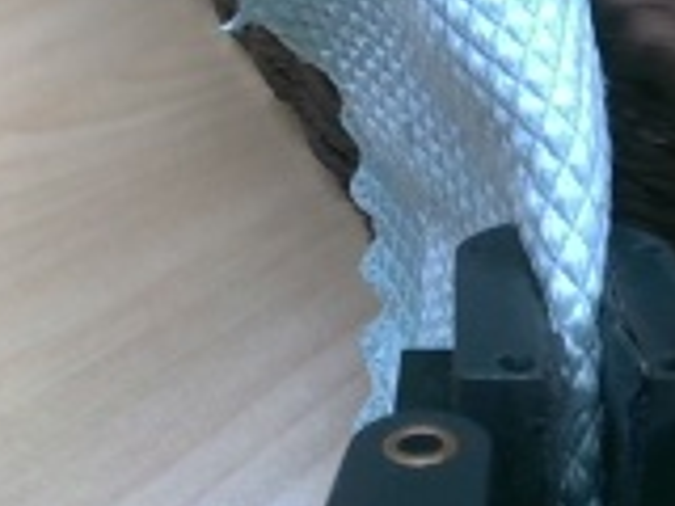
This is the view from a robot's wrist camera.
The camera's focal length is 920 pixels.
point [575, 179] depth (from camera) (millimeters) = 91
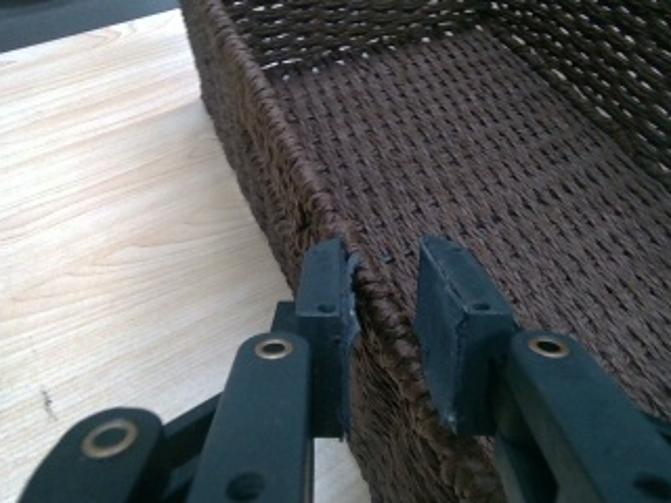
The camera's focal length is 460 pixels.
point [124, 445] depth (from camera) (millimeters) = 57
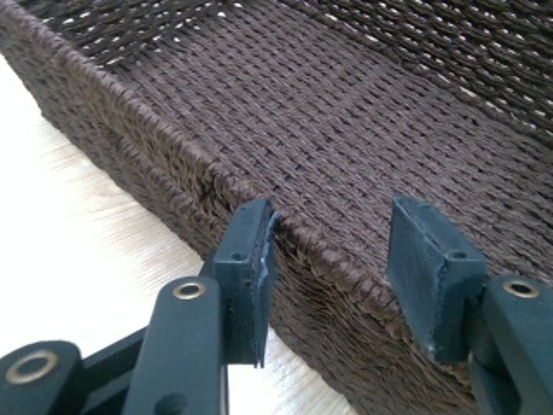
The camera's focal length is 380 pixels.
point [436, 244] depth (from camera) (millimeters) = 76
